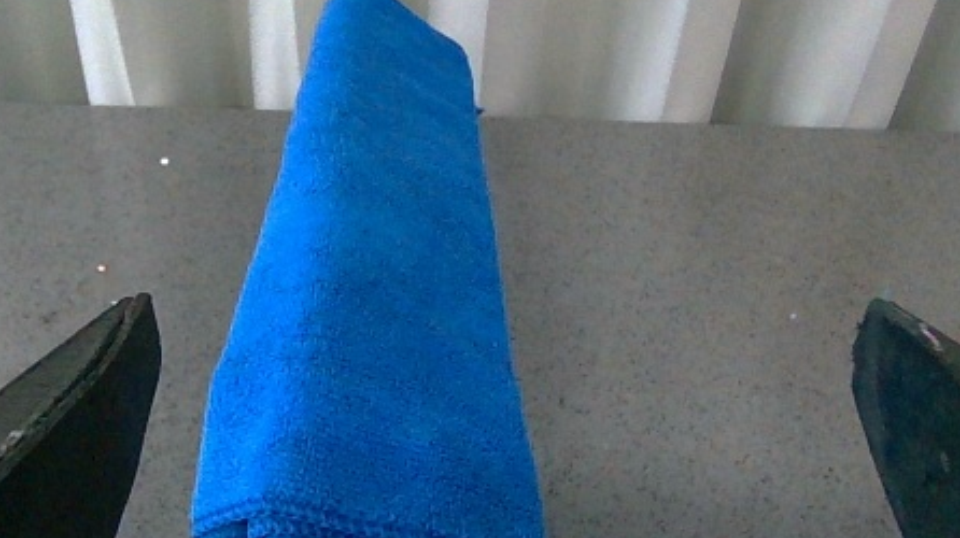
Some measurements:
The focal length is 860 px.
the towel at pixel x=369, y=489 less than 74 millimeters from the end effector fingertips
no
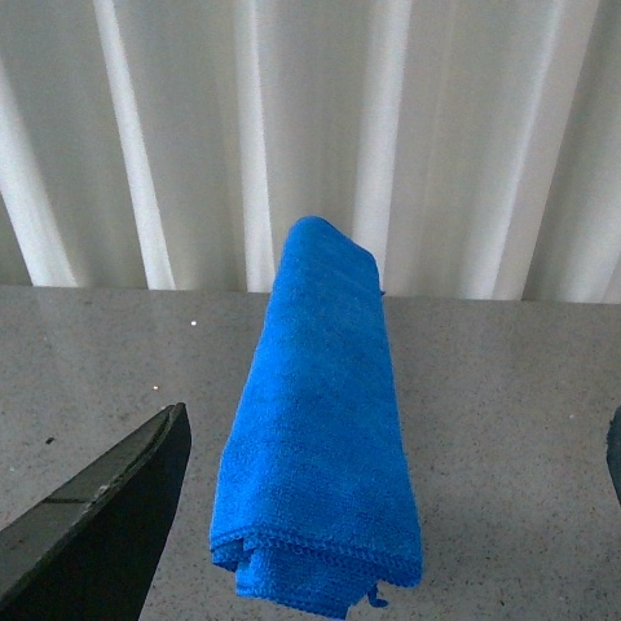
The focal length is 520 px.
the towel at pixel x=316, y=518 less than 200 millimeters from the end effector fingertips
yes
